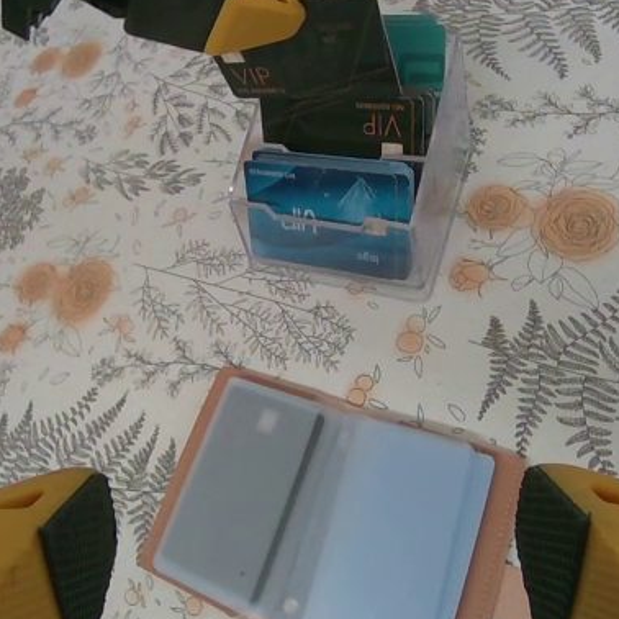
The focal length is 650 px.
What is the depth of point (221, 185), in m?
0.41
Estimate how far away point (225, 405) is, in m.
0.32
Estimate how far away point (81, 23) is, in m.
0.55
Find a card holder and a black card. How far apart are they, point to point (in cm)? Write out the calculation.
Card holder: pixel (341, 528), depth ≈ 27.7 cm
Black card: pixel (338, 56), depth ≈ 27.2 cm
Offset in the image plane ≈ 20.1 cm
Depth offset = 27.7 - 27.2 = 0.5 cm
Distance = √(offset in the image plane² + depth offset²) = √(20.1² + 0.5²) = 20.1 cm
